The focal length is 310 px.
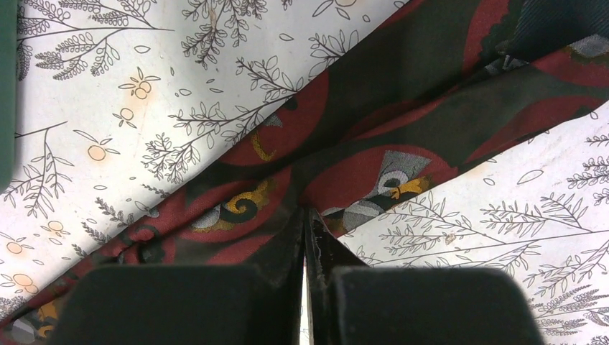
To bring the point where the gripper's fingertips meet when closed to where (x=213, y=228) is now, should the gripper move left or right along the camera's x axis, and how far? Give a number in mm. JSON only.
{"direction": "left", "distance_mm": 46}

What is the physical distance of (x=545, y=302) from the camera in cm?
17.1

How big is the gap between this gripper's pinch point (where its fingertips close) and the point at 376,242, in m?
0.042

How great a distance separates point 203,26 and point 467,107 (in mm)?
111

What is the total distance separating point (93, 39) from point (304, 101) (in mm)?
92

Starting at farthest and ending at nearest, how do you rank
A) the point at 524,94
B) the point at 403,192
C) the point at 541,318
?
the point at 541,318 → the point at 403,192 → the point at 524,94

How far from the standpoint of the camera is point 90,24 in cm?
12.6

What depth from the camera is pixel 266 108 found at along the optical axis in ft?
0.448

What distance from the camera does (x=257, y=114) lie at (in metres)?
0.138

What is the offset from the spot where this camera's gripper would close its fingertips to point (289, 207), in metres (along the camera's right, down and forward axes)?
(-0.007, -0.004, -0.004)

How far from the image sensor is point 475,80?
12.3 cm

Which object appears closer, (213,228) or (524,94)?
(524,94)

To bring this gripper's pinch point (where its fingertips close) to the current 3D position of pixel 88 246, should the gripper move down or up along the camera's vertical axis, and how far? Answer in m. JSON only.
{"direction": "down", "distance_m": 0.021}

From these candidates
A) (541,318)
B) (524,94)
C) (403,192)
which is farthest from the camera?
(541,318)

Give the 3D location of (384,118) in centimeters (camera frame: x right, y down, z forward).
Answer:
(3.3, -2.5, 13.4)

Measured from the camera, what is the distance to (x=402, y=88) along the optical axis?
12.7cm

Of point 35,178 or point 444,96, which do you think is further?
point 35,178

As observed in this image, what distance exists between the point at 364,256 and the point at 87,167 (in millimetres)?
148

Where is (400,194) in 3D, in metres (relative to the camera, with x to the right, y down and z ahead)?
(0.043, 0.008, 0.143)

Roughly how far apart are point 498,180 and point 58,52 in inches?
8.02

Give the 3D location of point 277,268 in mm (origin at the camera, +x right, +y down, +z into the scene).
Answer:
(-7, 23, 76)

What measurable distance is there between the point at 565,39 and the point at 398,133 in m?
0.070

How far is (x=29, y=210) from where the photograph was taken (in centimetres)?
16.6

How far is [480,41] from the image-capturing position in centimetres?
11.8

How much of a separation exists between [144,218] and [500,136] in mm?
173

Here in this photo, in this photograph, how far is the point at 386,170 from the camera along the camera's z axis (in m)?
0.135
